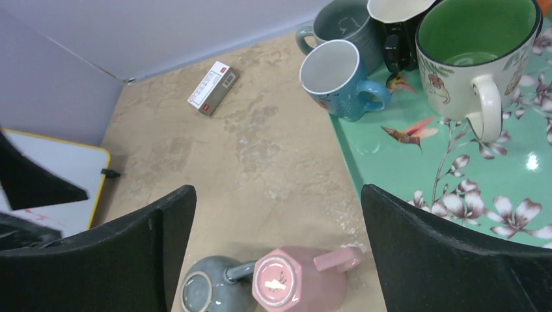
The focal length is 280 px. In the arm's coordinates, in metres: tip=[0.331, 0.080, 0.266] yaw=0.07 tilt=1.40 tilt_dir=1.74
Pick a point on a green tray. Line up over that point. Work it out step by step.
Green tray: pixel (483, 181)
Going straight down, the gripper lands at: (384, 254)
Error right in the image ≈ 0.122 m
Error up in the image ≈ 0.069 m
Image right, in the arm's axes = (cos(yaw), sin(yaw)) = (cos(0.07), sin(0.07)) = (0.998, 0.070)
Image up, in the arm's axes = (-sin(yaw), cos(yaw)) = (-0.070, 0.998)
Move = error right · image right + error up · image up = 0.122 · (0.998, 0.070) + 0.069 · (-0.070, 0.998) = (0.117, 0.077) m
New position = tip + move = (0.331, 0.080) + (0.117, 0.077) = (0.448, 0.157) m
Distance to move = √(0.117² + 0.077²) = 0.140 m
Lined up before the move (within 0.02 m)? 0.140 ≥ 0.02, so no
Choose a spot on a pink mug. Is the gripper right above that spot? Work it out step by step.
Pink mug: pixel (299, 279)
Going straight down, the gripper lands at: (384, 254)
Error right in the image ≈ -0.063 m
Error up in the image ≈ -0.032 m
Image right, in the arm's axes = (cos(yaw), sin(yaw)) = (cos(0.07), sin(0.07)) = (0.998, 0.070)
Image up, in the arm's axes = (-sin(yaw), cos(yaw)) = (-0.070, 0.998)
Move = error right · image right + error up · image up = -0.063 · (0.998, 0.070) + (-0.032) · (-0.070, 0.998) = (-0.061, -0.036) m
New position = tip + move = (0.331, 0.080) + (-0.061, -0.036) = (0.270, 0.044) m
Distance to move = √((-0.061)² + (-0.036)²) = 0.071 m
Lined up (within 0.02 m)? 0.071 ≥ 0.02, so no
